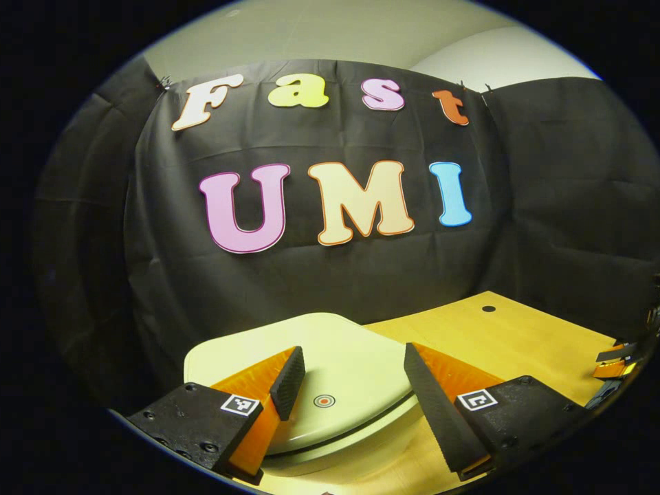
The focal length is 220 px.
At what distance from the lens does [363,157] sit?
2.213 ft

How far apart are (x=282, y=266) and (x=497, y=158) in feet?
3.501

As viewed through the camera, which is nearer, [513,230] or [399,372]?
[399,372]

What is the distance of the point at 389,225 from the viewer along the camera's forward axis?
0.698 meters

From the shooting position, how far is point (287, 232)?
0.650 meters

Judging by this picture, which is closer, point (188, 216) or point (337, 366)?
point (337, 366)

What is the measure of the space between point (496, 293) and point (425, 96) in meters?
1.110

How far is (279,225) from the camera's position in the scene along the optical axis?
0.642 meters

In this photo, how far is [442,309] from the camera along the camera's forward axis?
723 millimetres

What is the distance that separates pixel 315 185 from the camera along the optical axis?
65.2 centimetres

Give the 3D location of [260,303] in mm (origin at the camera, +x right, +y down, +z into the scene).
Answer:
(-225, 202, 656)

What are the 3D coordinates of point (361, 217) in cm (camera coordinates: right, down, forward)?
(10.1, -10.8, 68.1)

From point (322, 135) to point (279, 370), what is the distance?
743mm

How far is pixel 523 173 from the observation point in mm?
637

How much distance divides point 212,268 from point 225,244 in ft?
0.333

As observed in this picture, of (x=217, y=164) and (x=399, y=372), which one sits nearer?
(x=399, y=372)

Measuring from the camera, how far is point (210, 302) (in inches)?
24.79
